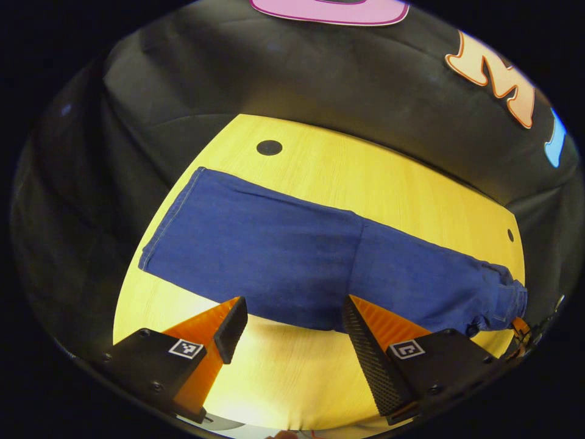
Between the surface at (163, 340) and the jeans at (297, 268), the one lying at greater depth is the jeans at (297, 268).
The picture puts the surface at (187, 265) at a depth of 9 in.
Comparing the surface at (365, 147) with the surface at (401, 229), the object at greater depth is the surface at (365, 147).
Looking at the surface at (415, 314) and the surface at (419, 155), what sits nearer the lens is the surface at (415, 314).
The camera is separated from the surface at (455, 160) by 13 in.
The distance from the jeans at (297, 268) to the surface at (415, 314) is 8 in.
